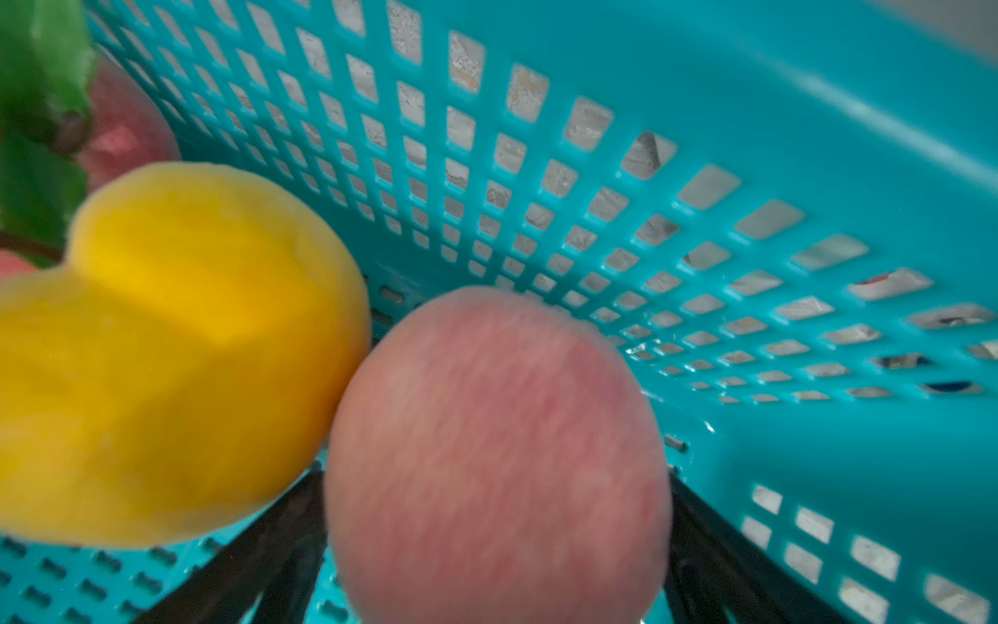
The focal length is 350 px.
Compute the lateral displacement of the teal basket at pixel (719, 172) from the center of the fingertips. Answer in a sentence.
The off-center distance of the teal basket at pixel (719, 172) from the gripper centerline is 0.035 meters to the right.

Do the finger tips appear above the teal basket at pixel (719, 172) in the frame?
No.

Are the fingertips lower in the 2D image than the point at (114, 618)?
No.

